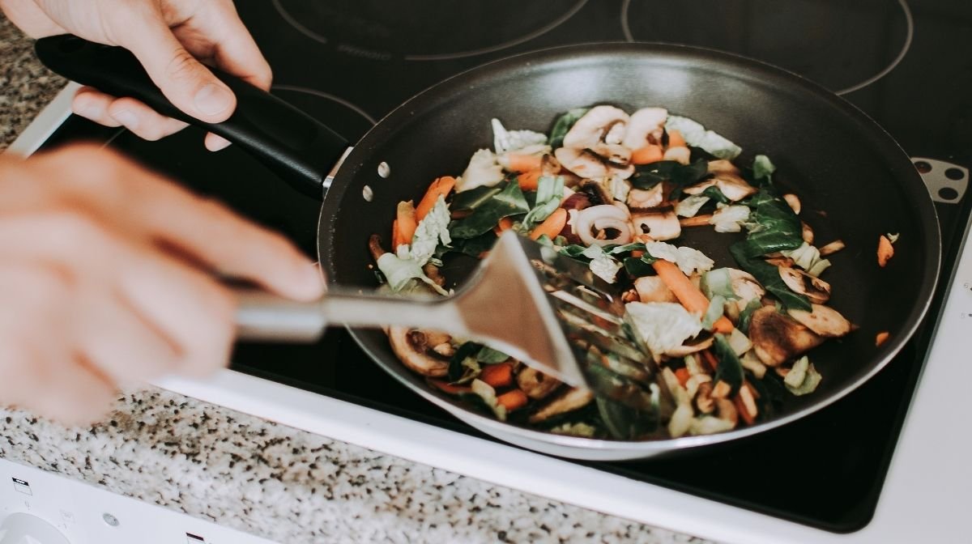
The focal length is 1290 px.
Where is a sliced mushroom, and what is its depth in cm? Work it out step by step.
Location: (779, 336)
Endpoints: (749, 327), (818, 345)
Apparent size = sqrt((818 - 749)^2 + (345 - 327)^2) = 71 px
Physical size ≈ 3.1 cm
Distance from the camera = focal length * physical size / apparent size = 1290 * 3.1 / 71 = 56.3 cm
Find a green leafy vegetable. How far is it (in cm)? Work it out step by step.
Location: (670, 175)
Endpoints: (628, 179), (708, 171)
Apparent size = sqrt((708 - 628)^2 + (179 - 171)^2) = 80 px
Physical size ≈ 4.0 cm
Distance from the camera = focal length * physical size / apparent size = 1290 * 4.0 / 80 = 64.5 cm
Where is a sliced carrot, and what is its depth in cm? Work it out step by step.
Location: (688, 292)
Endpoints: (655, 261), (728, 332)
Apparent size = sqrt((728 - 655)^2 + (332 - 261)^2) = 102 px
Physical size ≈ 4.6 cm
Distance from the camera = focal length * physical size / apparent size = 1290 * 4.6 / 102 = 58.2 cm
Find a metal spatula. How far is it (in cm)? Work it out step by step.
Location: (492, 316)
Endpoints: (242, 301), (630, 330)
Apparent size = sqrt((630 - 242)^2 + (330 - 301)^2) = 389 px
Physical size ≈ 15.5 cm
Distance from the camera = focal length * physical size / apparent size = 1290 * 15.5 / 389 = 51.4 cm
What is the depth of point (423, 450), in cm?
52.1
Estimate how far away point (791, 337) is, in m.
0.56
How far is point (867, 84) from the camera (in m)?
0.67
